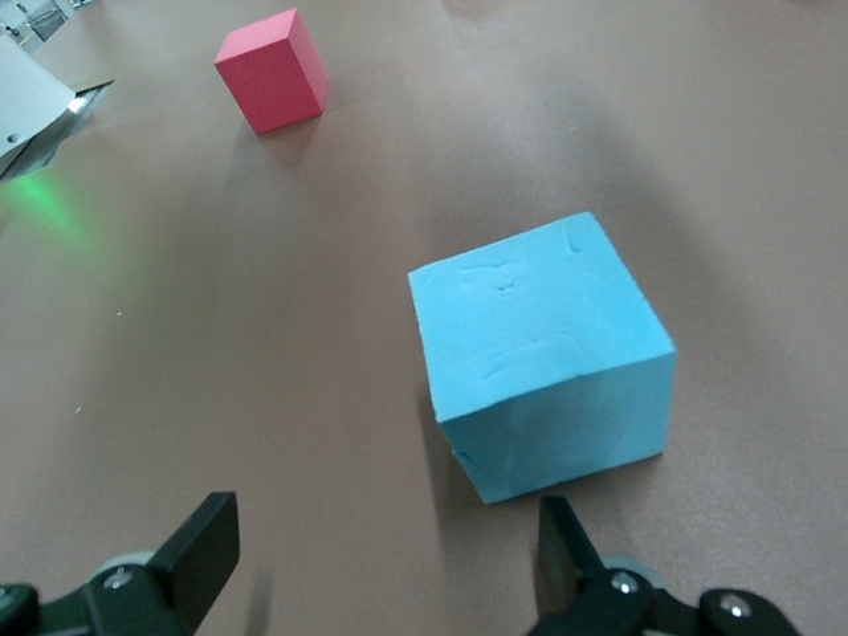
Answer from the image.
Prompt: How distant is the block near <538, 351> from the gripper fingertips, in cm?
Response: I'd put it at 7.0 centimetres.

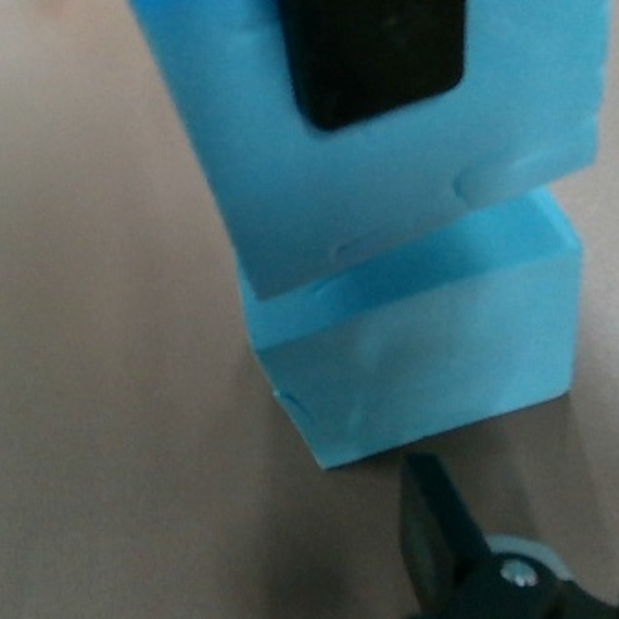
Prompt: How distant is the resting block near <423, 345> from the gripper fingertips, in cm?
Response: I'd put it at 6.1 centimetres.

